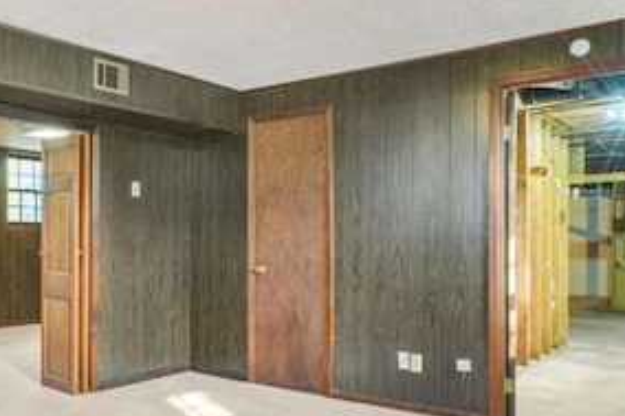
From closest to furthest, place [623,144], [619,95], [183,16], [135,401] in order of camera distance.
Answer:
[183,16] < [135,401] < [619,95] < [623,144]

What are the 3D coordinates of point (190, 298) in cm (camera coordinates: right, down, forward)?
(-111, 81, 574)

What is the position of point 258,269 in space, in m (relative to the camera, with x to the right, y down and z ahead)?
(-0.47, 0.52, 5.43)

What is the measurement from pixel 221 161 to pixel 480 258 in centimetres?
229

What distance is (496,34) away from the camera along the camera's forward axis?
434cm

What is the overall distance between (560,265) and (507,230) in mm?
3943

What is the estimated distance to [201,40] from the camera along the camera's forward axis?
13.5ft

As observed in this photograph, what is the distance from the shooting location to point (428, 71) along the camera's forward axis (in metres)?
4.82

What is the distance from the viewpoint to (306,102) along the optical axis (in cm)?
530

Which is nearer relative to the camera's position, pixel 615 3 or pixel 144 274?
pixel 615 3

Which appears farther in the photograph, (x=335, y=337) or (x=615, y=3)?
(x=335, y=337)

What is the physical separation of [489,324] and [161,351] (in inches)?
102

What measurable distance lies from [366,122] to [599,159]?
8.28 metres

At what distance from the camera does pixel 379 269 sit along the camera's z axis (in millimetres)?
4915

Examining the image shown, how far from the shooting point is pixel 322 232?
516cm

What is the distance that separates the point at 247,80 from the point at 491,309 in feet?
8.04

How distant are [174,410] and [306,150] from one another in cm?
224

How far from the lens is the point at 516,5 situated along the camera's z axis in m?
3.84

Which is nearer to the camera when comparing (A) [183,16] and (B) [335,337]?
(A) [183,16]

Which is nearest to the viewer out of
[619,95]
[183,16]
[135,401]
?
[183,16]

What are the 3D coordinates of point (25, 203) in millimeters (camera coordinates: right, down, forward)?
(-4007, -76, 8541)

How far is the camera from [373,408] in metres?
4.74

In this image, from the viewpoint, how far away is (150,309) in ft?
17.4
